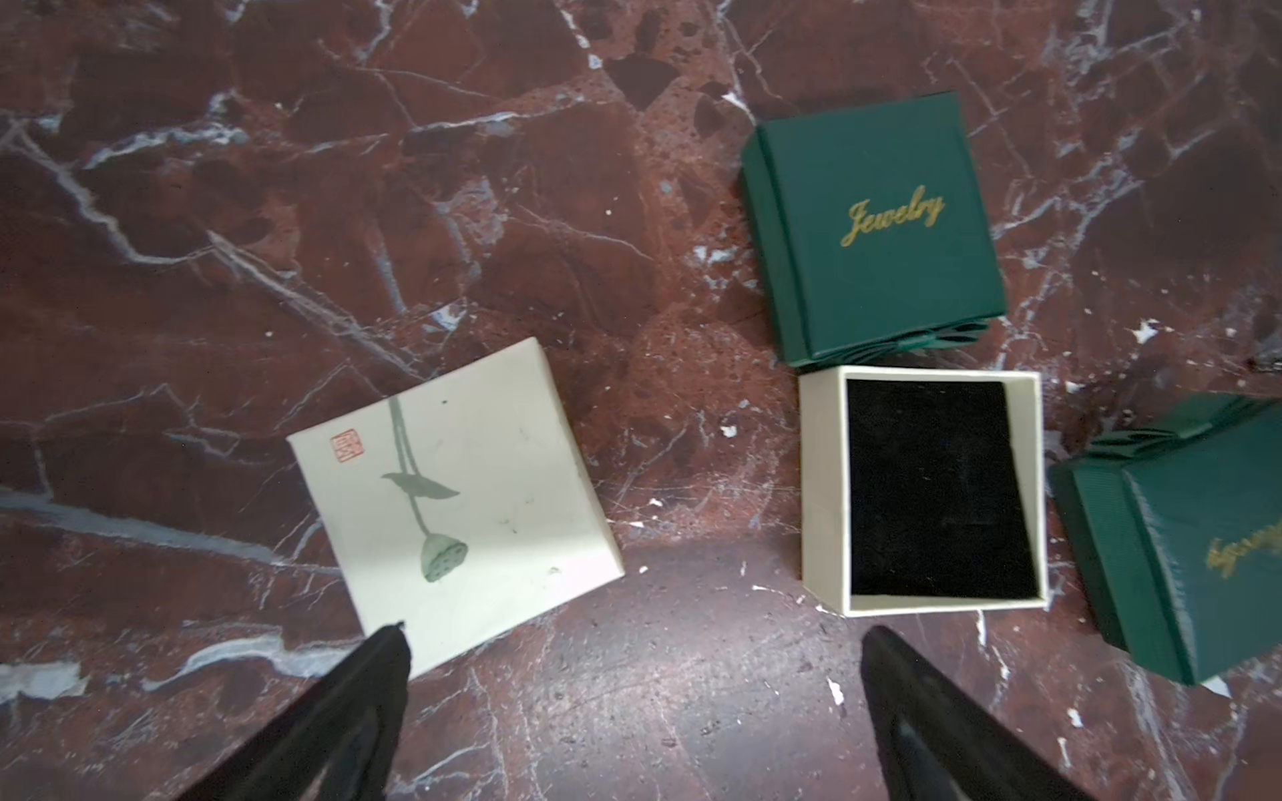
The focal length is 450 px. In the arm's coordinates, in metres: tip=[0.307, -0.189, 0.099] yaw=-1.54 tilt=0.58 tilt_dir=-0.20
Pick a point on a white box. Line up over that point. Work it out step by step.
White box: at (825, 429)
Where the gripper would land: (611, 567)
Gap right in the picture ≈ 0.082 m
Gap up in the picture ≈ 0.045 m
Picture right, in the arm's axes = (cos(yaw), sin(yaw)) = (cos(-1.54), sin(-1.54)) = (0.031, -1.000)
Picture up, in the arm's axes = (-sin(yaw), cos(yaw)) = (1.000, 0.031)
Move = gap right × picture right + gap up × picture up = 0.082 × (0.031, -1.000) + 0.045 × (1.000, 0.031) = (0.048, -0.081) m
Goal = tip + move = (0.307, -0.189) + (0.048, -0.081) = (0.355, -0.270) m
Distance to move = √(0.048² + (-0.081)²) = 0.094 m
Lined up to begin with (within 0.02 m)? 0.094 ≥ 0.02, so no
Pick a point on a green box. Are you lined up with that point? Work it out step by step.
Green box: at (865, 207)
Where the gripper would land: (611, 567)
Gap right in the picture ≈ 0.094 m
Gap up in the picture ≈ 0.123 m
Picture right, in the arm's axes = (cos(yaw), sin(yaw)) = (cos(-1.54), sin(-1.54)) = (0.031, -1.000)
Picture up, in the arm's axes = (-sin(yaw), cos(yaw)) = (1.000, 0.031)
Move = gap right × picture right + gap up × picture up = 0.094 × (0.031, -1.000) + 0.123 × (1.000, 0.031) = (0.126, -0.090) m
Goal = tip + move = (0.307, -0.189) + (0.126, -0.090) = (0.433, -0.279) m
Distance to move = √(0.126² + (-0.090)²) = 0.155 m
Lined up (within 0.02 m)? 0.155 ≥ 0.02, so no
